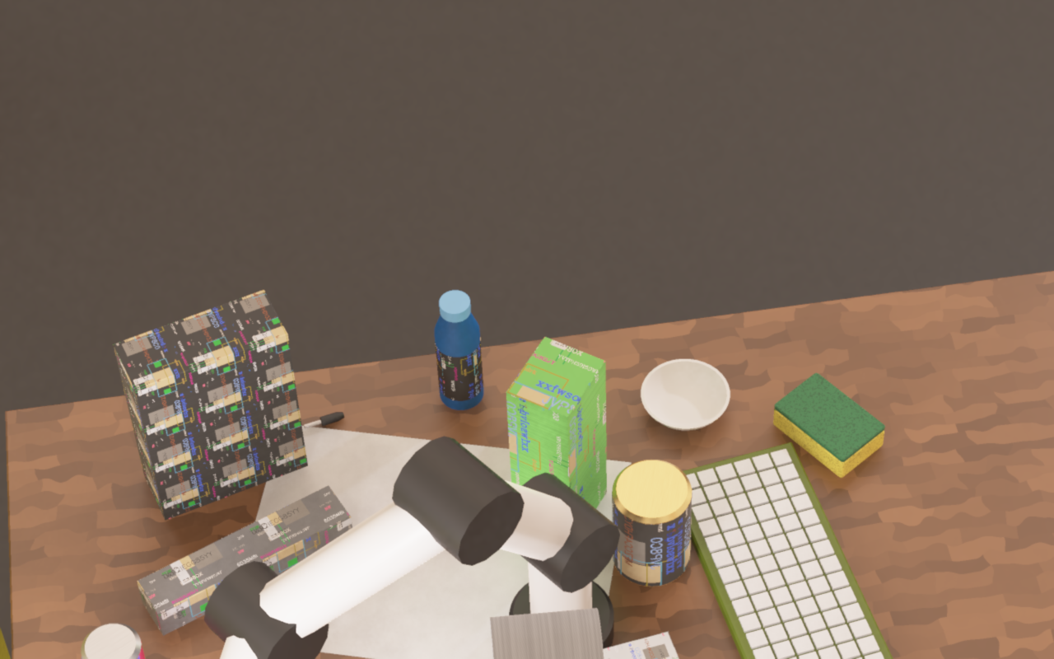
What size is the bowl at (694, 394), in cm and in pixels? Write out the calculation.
Actual span ≈ 8.8 cm
Endpoints: (641, 394), (729, 394)
Apparent span = 729 − 641 = 88 px
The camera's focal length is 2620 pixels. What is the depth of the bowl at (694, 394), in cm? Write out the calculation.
Distance = focal length × actual span ÷ apparent span = 2620 × 8.8 ÷ 88 = 262.0 cm
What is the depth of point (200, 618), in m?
2.482
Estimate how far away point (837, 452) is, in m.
2.546
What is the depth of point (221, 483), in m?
2.552
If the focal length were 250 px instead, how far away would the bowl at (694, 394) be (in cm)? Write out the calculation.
Distance = focal length × actual span ÷ apparent span = 250 × 8.8 ÷ 88 = 25.0 cm
